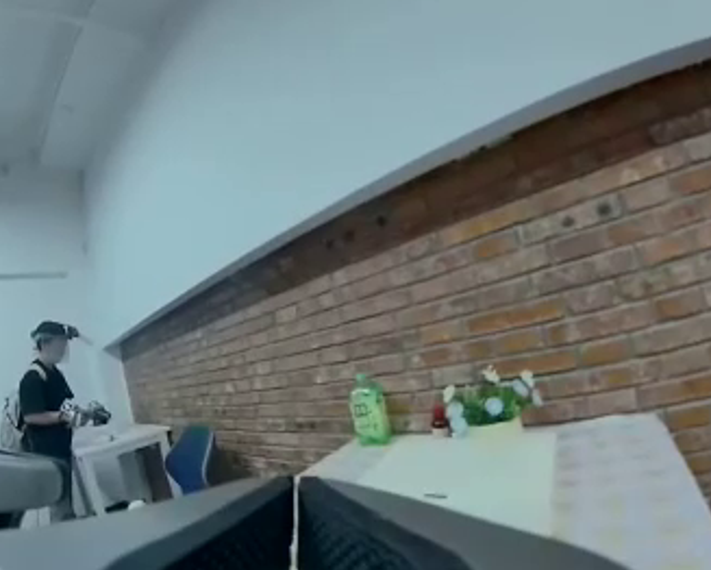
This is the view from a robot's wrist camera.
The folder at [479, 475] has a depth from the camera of 0.47m.
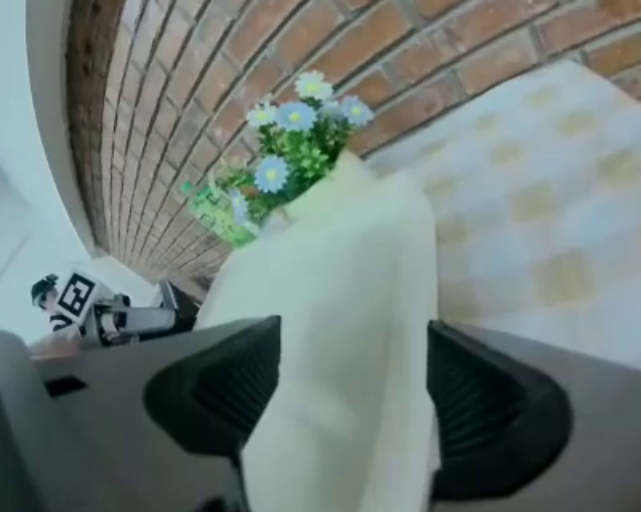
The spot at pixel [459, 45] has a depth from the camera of 0.19m.
